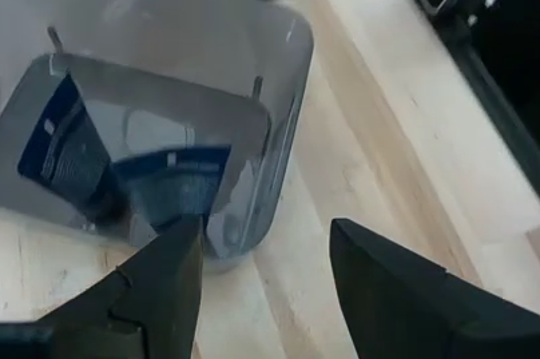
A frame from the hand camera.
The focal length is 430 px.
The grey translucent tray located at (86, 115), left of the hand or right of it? left
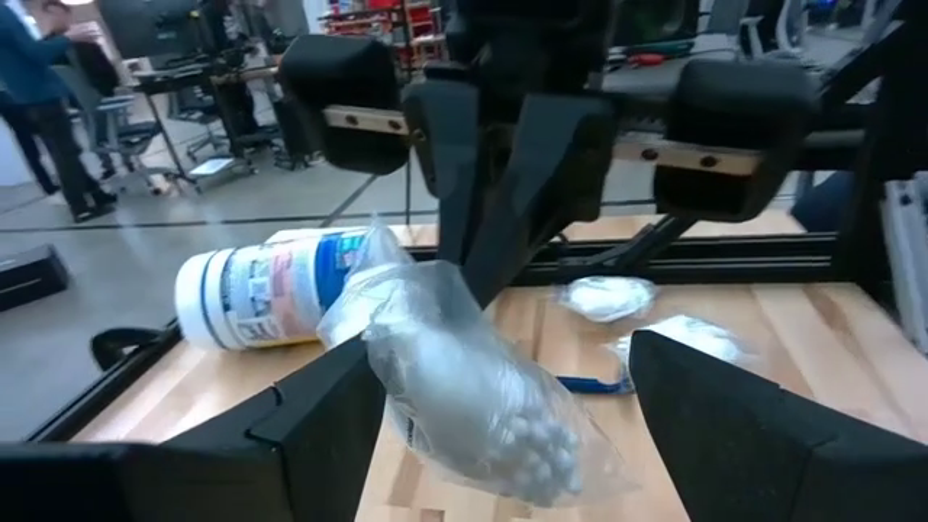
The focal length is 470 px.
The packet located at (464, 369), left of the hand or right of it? left
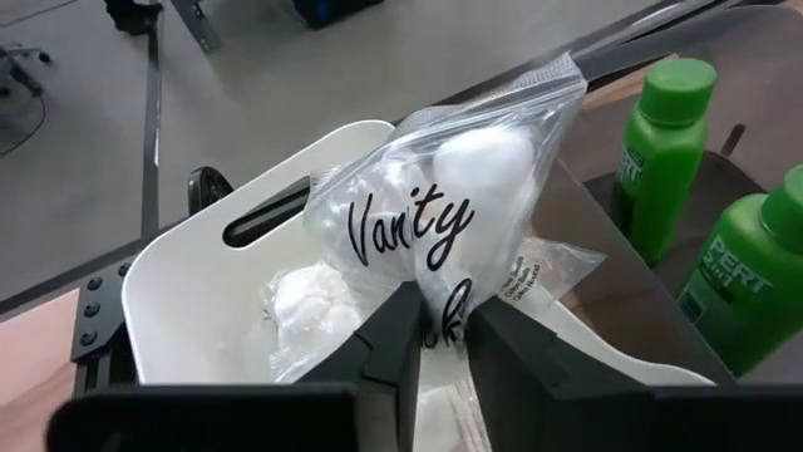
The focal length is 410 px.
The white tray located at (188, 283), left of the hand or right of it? left
